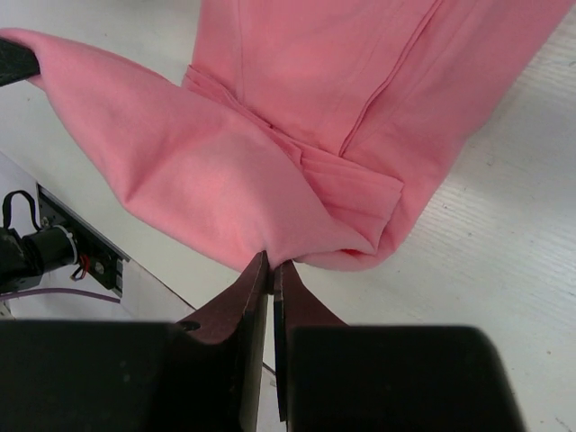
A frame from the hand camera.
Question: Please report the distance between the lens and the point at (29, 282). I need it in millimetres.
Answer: 485 mm or so.

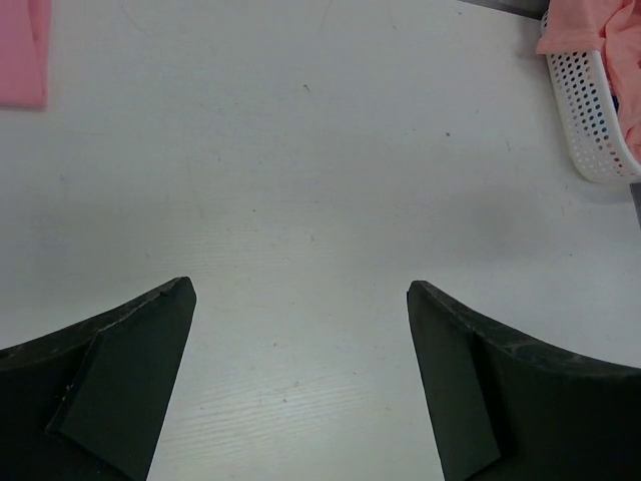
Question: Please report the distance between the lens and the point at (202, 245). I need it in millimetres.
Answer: 383 mm or so.

